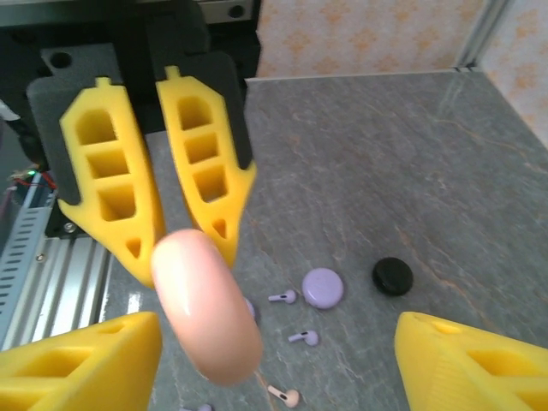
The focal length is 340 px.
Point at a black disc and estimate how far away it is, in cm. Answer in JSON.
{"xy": [392, 275], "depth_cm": 40.6}
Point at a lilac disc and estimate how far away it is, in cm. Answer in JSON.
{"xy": [324, 287], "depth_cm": 39.7}
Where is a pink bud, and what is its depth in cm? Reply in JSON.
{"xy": [285, 395], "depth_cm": 33.7}
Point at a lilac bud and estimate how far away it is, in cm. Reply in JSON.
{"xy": [282, 296], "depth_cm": 39.9}
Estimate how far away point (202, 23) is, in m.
0.111
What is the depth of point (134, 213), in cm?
11.5
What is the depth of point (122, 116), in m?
0.103
